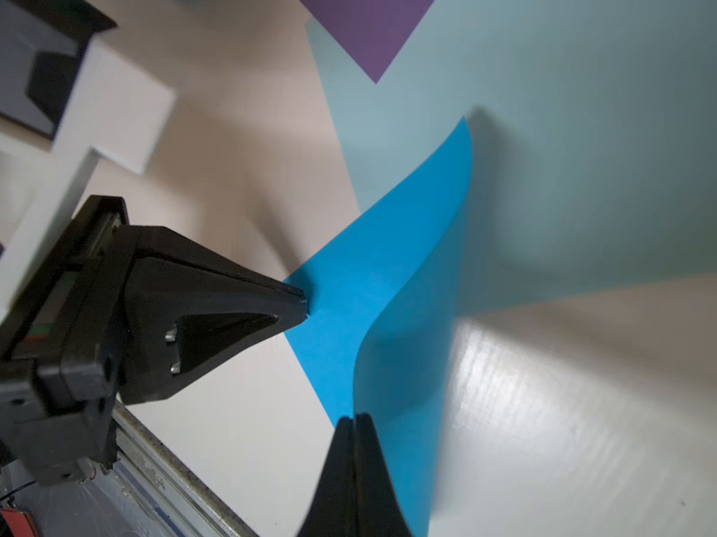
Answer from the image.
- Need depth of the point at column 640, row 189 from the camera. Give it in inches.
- 3.9 inches
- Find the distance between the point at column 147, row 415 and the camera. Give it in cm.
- 28.8 centimetres
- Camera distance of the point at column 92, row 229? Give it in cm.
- 12.5 centimetres
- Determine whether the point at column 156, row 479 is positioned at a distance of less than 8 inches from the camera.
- no
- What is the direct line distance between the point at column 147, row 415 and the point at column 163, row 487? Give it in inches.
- 2.7 inches
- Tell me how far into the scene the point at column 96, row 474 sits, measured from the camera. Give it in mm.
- 362 millimetres
